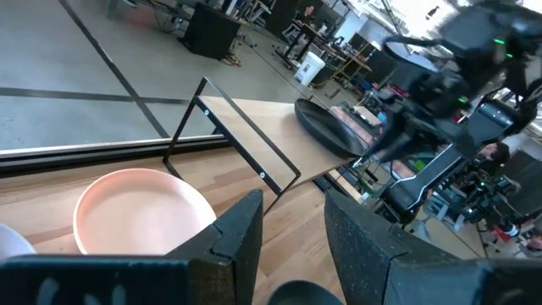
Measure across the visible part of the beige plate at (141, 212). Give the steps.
True size ≈ 18.1 cm
Edges: (74, 211), (213, 211)
Size in pixels = 213 − 74 = 139 px
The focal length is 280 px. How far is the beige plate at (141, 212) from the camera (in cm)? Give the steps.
Depth = focal length × true size / size in pixels = 280 × 18.1 / 139 = 36.5 cm
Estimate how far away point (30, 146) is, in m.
1.290
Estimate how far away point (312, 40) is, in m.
4.542
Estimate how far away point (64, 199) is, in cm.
33.5
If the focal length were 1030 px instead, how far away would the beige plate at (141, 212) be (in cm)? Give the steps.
Depth = focal length × true size / size in pixels = 1030 × 18.1 / 139 = 134.1 cm
